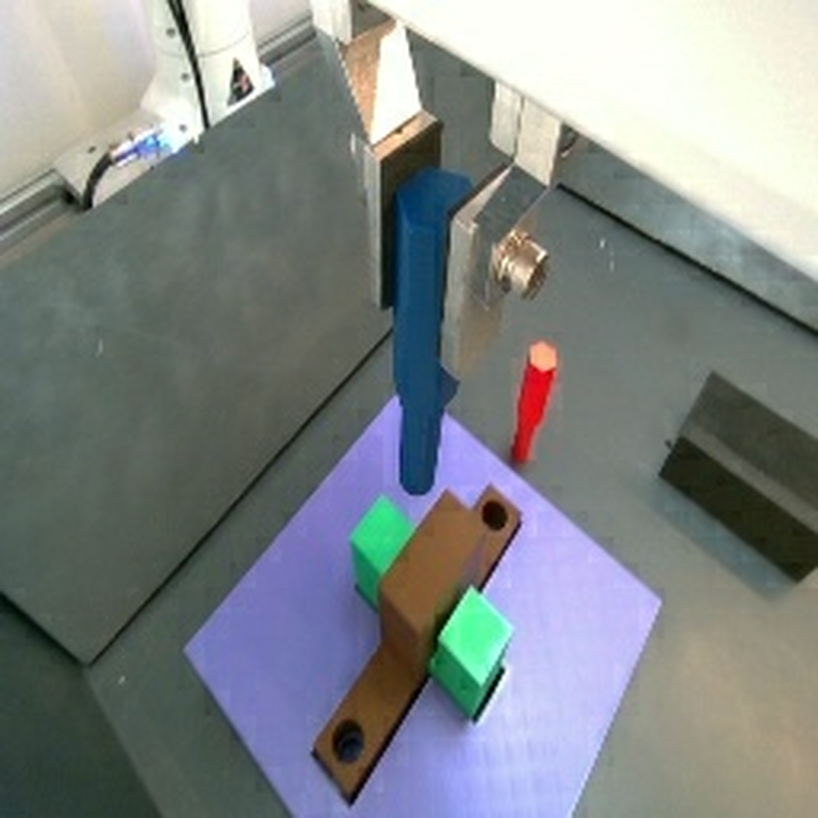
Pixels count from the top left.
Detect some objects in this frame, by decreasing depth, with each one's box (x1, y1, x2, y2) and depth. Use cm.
- black rectangular block: [661, 374, 818, 582], 45.0 cm
- red peg: [511, 342, 559, 463], 37.9 cm
- purple square plate: [185, 399, 661, 818], 32.7 cm
- green block: [351, 495, 415, 607], 30.6 cm
- green block: [428, 588, 514, 719], 27.5 cm
- brown plastic bracket: [313, 486, 521, 802], 27.4 cm

